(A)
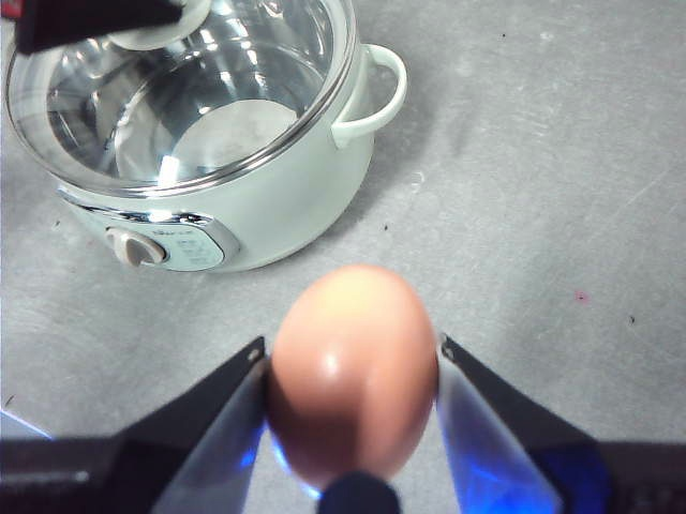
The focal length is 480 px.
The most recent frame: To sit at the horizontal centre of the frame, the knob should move right.
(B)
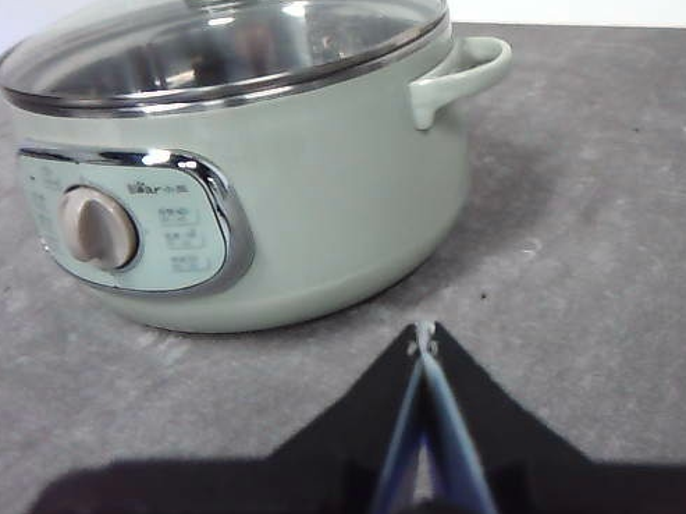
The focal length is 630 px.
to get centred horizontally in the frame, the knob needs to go right.
